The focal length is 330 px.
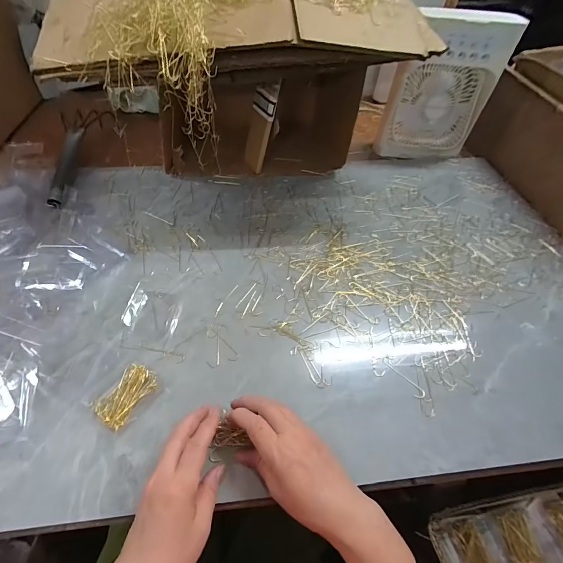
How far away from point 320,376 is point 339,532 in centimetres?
16.4

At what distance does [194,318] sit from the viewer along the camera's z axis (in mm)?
444

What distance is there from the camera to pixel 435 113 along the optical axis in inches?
29.54

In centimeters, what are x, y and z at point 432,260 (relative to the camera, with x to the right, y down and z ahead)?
(24.8, -3.2, 56.3)

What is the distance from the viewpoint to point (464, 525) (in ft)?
1.66

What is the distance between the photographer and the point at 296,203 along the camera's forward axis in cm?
63.5

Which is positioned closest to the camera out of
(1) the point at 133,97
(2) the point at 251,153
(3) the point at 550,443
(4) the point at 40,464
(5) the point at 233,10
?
(4) the point at 40,464

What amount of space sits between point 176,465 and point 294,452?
0.346 feet

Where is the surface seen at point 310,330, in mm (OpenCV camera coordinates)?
(38, 69, 451)

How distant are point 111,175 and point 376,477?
0.67 m

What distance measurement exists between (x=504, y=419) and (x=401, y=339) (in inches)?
5.68

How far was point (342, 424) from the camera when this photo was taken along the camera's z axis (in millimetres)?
376

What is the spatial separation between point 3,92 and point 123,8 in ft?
1.74

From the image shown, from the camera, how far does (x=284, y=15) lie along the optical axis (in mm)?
439

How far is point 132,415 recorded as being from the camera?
1.155 feet

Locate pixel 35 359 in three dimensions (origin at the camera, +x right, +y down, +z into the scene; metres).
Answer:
(-0.298, 0.096, 0.378)

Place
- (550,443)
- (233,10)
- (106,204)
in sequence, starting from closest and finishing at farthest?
(550,443) < (233,10) < (106,204)

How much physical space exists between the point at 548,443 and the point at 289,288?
0.36 meters

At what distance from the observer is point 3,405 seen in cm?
34.1

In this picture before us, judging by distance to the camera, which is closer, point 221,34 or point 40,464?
point 40,464

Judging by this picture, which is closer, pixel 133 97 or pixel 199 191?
pixel 199 191

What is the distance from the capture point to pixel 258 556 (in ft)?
1.46

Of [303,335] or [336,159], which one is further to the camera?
[336,159]
